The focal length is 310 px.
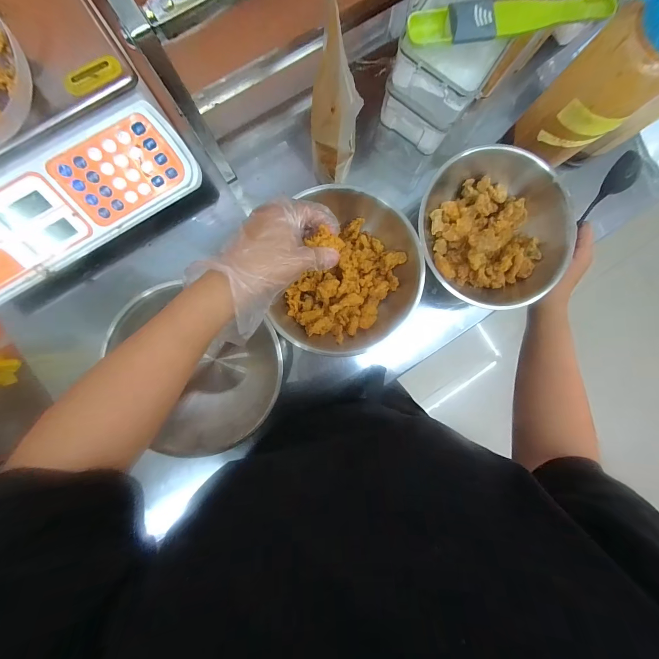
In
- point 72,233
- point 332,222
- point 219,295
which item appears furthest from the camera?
point 72,233

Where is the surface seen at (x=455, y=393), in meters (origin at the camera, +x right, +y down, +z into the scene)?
(0.262, 0.131, 0.645)

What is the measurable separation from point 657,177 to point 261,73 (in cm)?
59.0

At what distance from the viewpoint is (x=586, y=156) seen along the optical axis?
0.418 m

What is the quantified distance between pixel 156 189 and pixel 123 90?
99 millimetres

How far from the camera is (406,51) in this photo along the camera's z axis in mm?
322

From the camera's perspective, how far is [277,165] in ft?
2.367

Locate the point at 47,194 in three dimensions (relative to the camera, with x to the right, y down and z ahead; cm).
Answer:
(-31.3, -15.1, 35.8)

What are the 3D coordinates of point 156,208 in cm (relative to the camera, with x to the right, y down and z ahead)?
(-21.8, -15.5, 40.4)

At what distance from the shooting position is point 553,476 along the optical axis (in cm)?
32.5

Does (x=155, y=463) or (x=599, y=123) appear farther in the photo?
(x=155, y=463)

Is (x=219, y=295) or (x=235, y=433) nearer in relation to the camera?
(x=219, y=295)

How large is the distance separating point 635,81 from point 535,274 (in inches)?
8.28

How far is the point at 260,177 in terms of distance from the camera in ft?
2.384

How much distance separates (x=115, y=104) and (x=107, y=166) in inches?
2.57

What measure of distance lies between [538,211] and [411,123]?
0.685 ft

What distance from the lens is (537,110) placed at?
0.353 m

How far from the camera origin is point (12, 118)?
1.023 feet

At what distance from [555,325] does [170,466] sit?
0.535 metres

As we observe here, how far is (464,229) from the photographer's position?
40.3cm

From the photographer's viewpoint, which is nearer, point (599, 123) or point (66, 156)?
point (599, 123)

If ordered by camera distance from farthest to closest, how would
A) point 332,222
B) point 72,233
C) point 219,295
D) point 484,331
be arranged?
point 484,331, point 72,233, point 332,222, point 219,295

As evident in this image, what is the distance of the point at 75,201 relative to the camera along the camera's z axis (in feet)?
1.210
